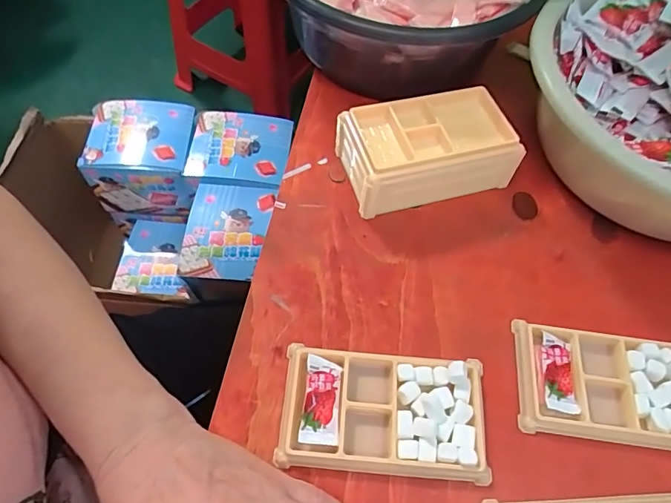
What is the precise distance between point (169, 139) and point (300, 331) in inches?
21.65

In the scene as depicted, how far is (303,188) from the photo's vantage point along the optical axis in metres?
0.411

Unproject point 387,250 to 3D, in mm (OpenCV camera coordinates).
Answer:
(43, -1, 380)

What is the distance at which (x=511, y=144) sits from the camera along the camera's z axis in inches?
14.75

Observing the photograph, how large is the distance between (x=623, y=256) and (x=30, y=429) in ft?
1.484

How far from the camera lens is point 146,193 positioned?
79.6 cm

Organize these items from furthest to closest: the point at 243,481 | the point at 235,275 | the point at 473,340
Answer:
the point at 235,275
the point at 473,340
the point at 243,481

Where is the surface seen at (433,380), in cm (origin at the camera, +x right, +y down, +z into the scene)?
(6.8, 9.0, 32.0)

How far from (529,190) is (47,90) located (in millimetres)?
1735

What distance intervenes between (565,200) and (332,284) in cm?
23.1

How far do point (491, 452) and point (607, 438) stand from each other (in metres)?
0.080

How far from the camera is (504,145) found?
372 millimetres

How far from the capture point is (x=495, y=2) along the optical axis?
40.9cm

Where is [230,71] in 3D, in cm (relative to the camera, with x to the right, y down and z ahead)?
(-29.5, -50.5, 129.3)

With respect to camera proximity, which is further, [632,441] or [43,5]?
[43,5]

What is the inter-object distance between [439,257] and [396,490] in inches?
7.03

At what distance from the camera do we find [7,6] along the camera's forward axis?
1.612m

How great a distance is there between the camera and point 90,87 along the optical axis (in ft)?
5.082

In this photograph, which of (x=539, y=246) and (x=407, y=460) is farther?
(x=539, y=246)

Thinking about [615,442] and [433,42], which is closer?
[615,442]

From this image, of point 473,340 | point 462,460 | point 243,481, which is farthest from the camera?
point 473,340

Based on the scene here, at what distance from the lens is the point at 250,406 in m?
0.315

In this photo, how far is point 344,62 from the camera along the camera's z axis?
0.428 meters
